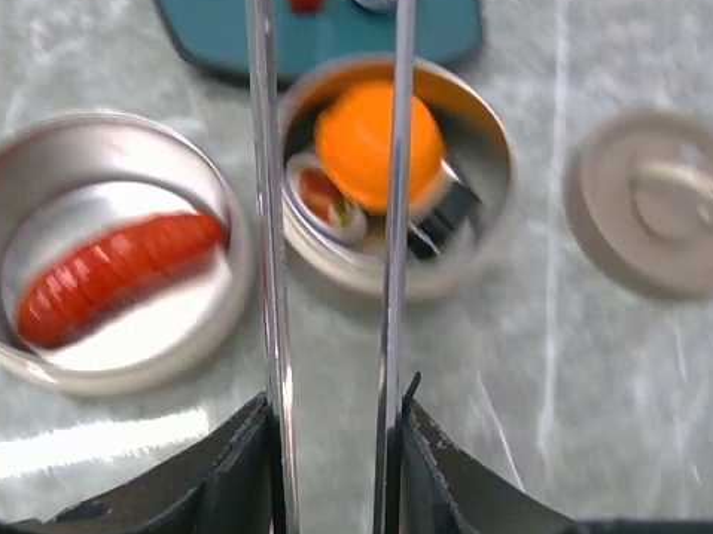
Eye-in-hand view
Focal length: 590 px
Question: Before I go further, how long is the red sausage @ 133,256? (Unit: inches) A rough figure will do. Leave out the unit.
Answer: 4

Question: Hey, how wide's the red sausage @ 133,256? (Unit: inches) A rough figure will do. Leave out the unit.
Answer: 1

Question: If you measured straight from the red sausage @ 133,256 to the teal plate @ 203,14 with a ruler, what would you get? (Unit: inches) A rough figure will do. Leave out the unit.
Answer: 6

